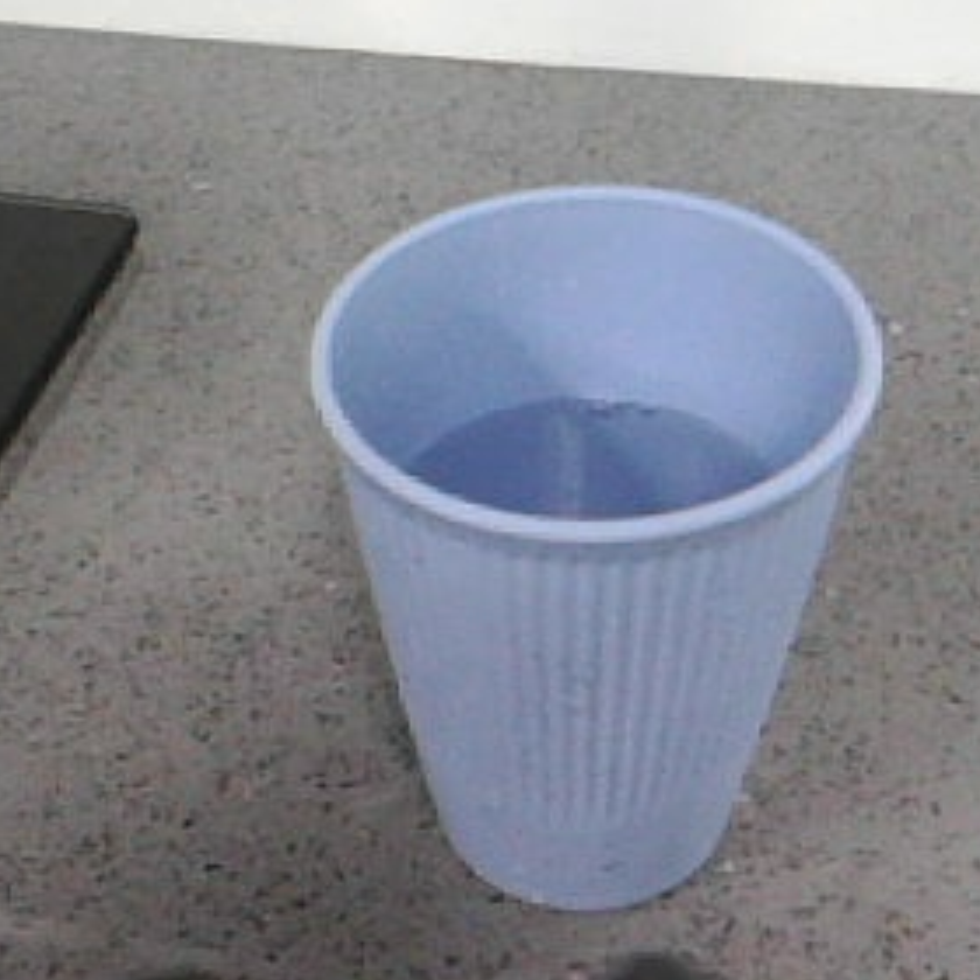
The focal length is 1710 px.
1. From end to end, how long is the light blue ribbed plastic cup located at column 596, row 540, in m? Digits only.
0.114
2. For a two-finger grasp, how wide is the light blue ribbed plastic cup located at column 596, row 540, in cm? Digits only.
7.4
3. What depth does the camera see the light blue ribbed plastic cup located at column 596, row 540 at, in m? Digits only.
0.219
